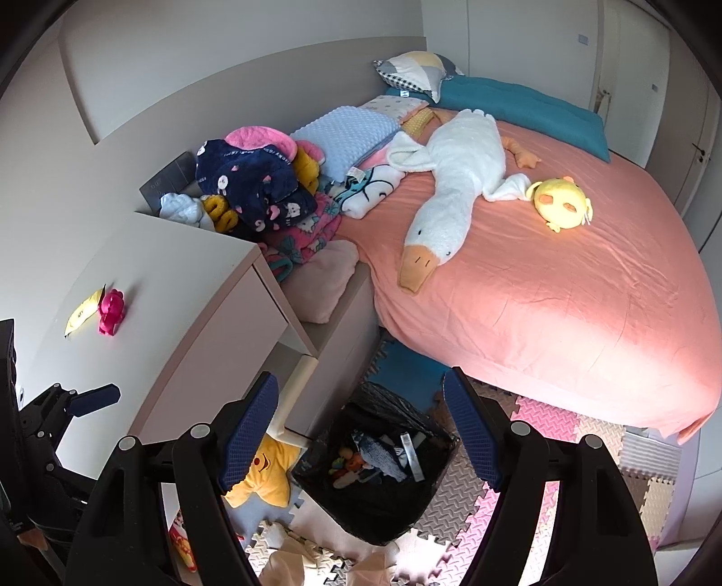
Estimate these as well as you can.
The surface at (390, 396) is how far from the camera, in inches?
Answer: Around 27.9 in.
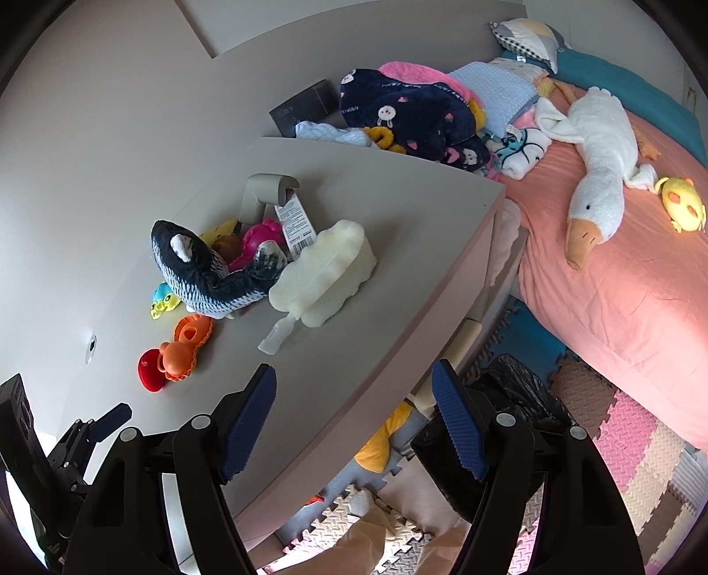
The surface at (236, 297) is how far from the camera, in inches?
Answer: Around 7.7 in.
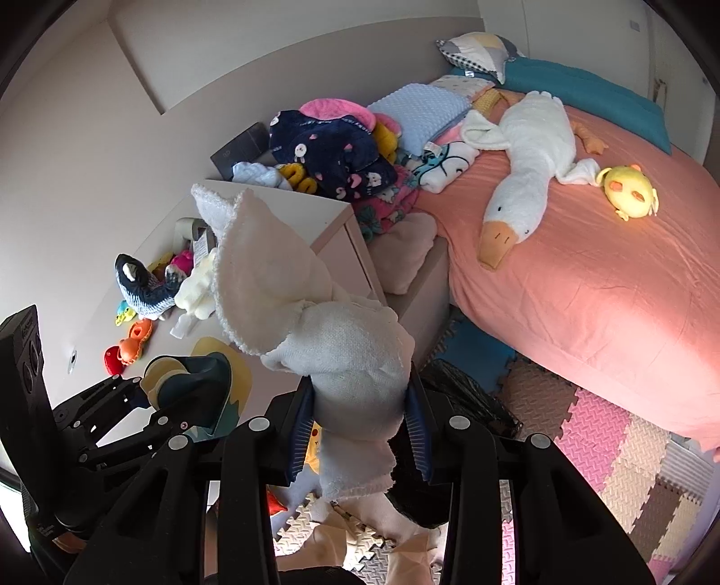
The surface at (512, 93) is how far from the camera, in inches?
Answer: Around 37.7 in.
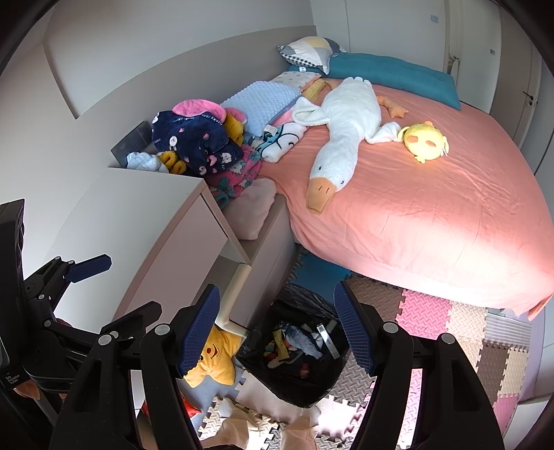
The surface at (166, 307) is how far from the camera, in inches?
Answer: Around 13.2 in.
